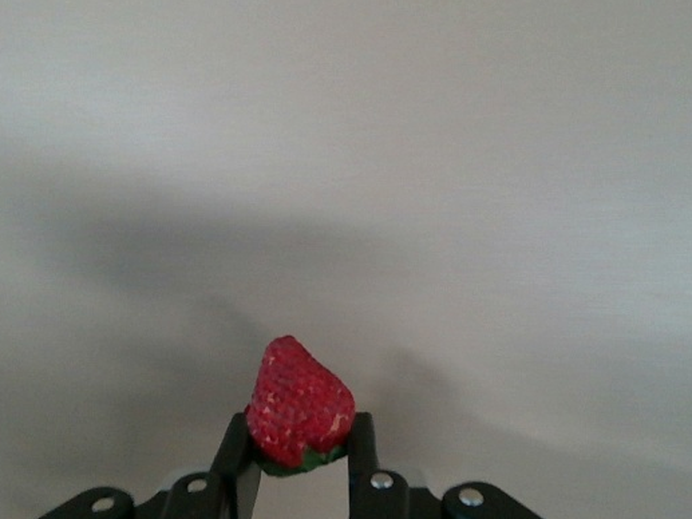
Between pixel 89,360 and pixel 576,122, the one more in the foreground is pixel 576,122.
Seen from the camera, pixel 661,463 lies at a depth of 7.8 inches.
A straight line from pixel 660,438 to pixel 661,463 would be 0.4 inches long.
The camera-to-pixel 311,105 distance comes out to 8.5 inches.
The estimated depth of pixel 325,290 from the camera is 8.5 inches.
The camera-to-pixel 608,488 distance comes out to 7.9 inches.
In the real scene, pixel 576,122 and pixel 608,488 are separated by 5.6 inches, point to point.
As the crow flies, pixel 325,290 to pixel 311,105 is 3.1 inches.
